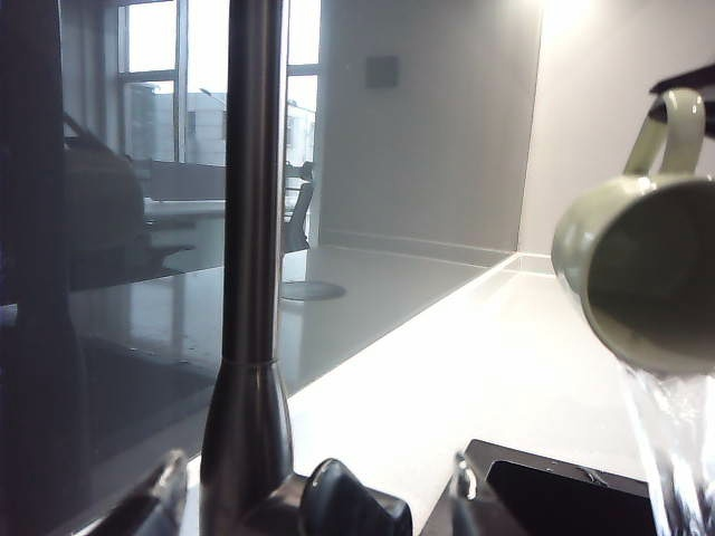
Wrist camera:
**Which has the larger distance to the camera, the mug @ (648,269) or the faucet column @ (251,257)? Reply in plain English.**
Comparing the faucet column @ (251,257) and the mug @ (648,269), the more distant object is the mug.

**Find the distance between the mug @ (648,269) and the faucet column @ (251,257). Reply in plain English.**
distance from the mug @ (648,269) to the faucet column @ (251,257) is roughly 22.1 centimeters

**Point (461,347) or point (607,40): which one is farther away from the camera? Reply in plain English.**
Checking point (461,347) against point (607,40), the farther from the camera turns out to be point (607,40).

**depth from camera for point (205,447)
Reply in plain English.**
Looking through the camera, point (205,447) is about 21.6 centimeters away.

**Find the distance between point (661,28) and point (607,40). Reply in plain English.**
Going straight from point (661,28) to point (607,40) covers 11.2 centimeters.

**Is point (151,335) more distant from the camera than 70 centimeters? Yes or no?**
No

**Which object has the greater depth, point (246,169) or point (661,28)? Reply in plain English.**
From the camera's viewpoint, the farther of point (246,169) and point (661,28) is point (661,28).

**Measure how far point (540,63) and point (461,347) are from each other. Reply in plain English.**
As the crow flies, point (540,63) to point (461,347) is 87.3 centimeters.

